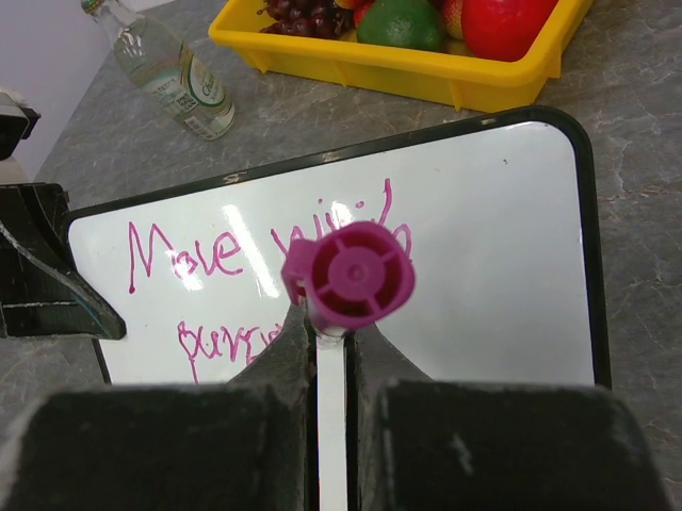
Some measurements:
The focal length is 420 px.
<question>Need depth of point (443, 272) from the camera. Use cm. Reply in plain English.</question>
<answer>That's 17.6cm.</answer>
<question>How far into the scene is point (28, 213), counting from the camera in cm? Reply in plain English.</question>
<answer>Maybe 28.3cm.</answer>
<question>How far back from the lens is point (113, 369) in cm? Reply in plain English.</question>
<answer>27.8cm, roughly.</answer>
<question>Point (58, 223) is how far from the camera in cm? Reply in plain English.</question>
<answer>I'd say 29.5cm.</answer>
<question>Estimate, in the real 3D scene, the distance from point (548, 341) to point (399, 281). Use cm. Reply in plain English.</question>
<answer>Roughly 12.9cm in a straight line.</answer>
